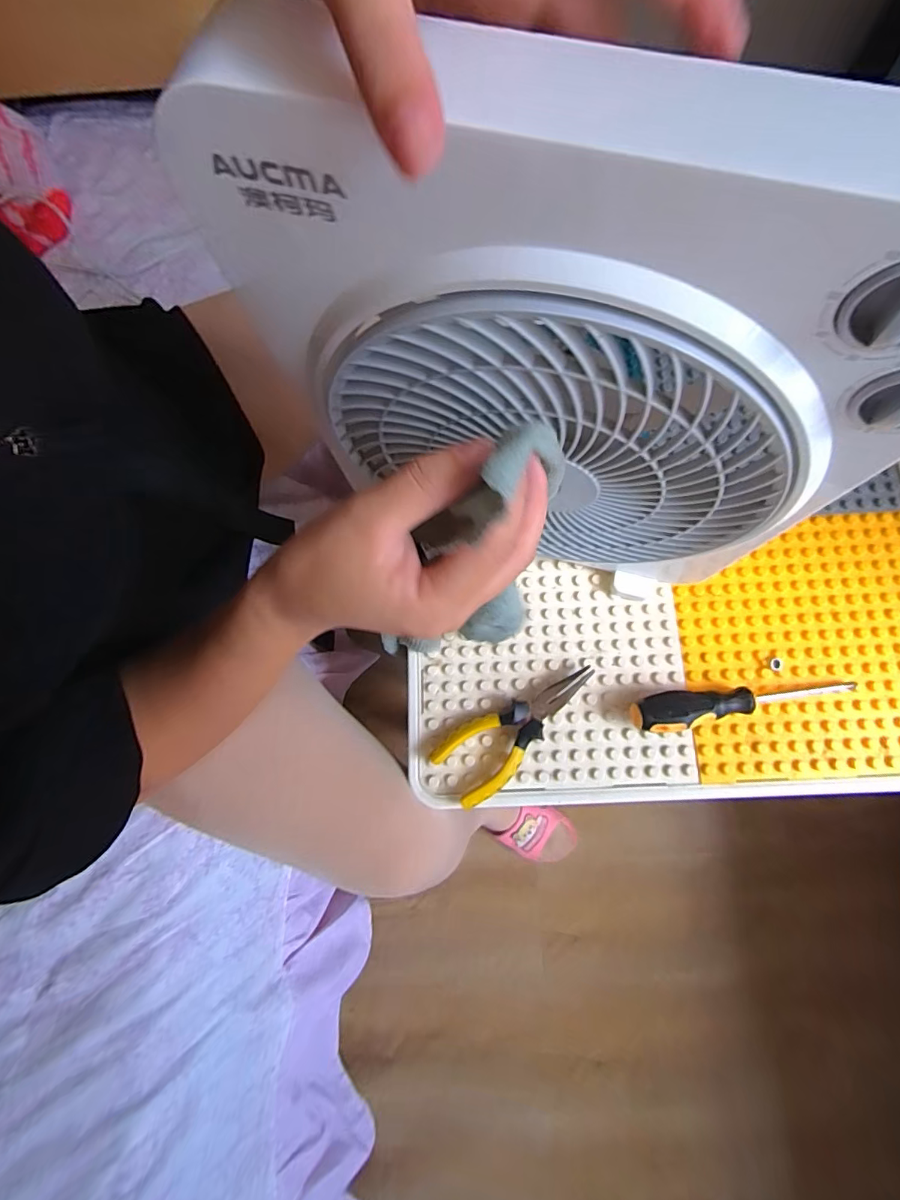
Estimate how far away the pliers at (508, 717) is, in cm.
42.2
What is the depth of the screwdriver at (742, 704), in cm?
41.4
